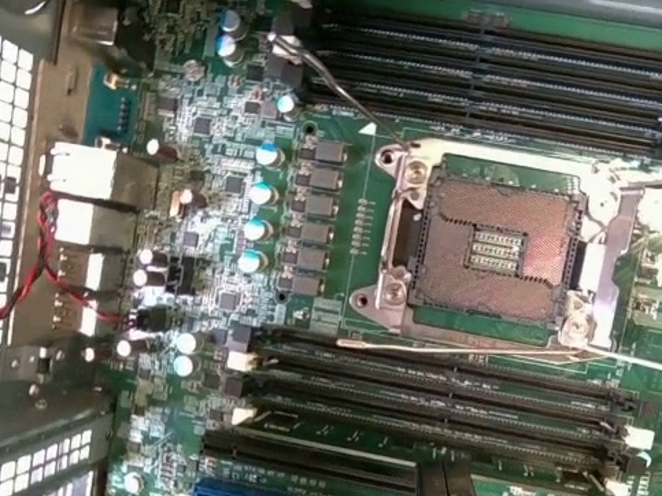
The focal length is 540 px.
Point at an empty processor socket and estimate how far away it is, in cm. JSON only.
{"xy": [491, 251], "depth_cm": 20.6}
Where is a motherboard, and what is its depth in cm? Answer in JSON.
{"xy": [306, 210], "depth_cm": 20.6}
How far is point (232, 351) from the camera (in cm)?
20.0
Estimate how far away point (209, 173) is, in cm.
21.4
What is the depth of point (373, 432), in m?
0.20
